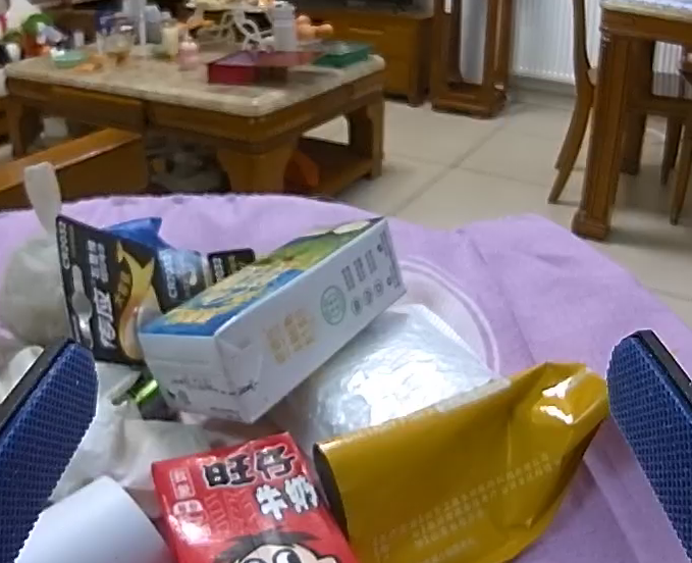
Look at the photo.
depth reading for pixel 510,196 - 2.23 metres
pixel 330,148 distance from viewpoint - 2.28 metres
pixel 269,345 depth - 0.20 metres
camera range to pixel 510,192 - 2.27 metres
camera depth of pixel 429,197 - 2.22 metres
